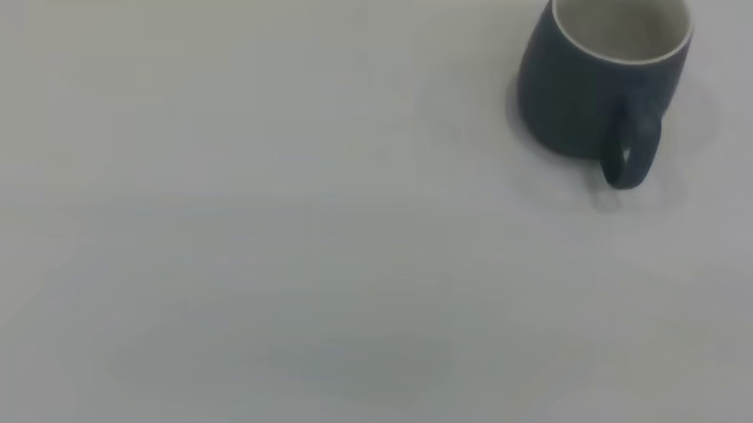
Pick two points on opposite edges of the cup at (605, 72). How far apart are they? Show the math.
Actual size ≈ 8.9 cm
Edges: (527, 47), (673, 94)
Apparent size = sqrt((673 - 527)^2 + (94 - 47)^2) = 153 px
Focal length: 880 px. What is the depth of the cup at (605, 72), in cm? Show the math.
Depth = focal length * actual size / apparent size = 880 * 8.9 / 153 = 51.2 cm
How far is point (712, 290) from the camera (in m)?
0.52
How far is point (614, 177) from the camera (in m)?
0.54
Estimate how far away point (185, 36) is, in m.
0.60
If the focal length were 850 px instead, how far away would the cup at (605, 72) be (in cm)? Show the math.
Depth = focal length * actual size / apparent size = 850 * 8.9 / 153 = 49.4 cm
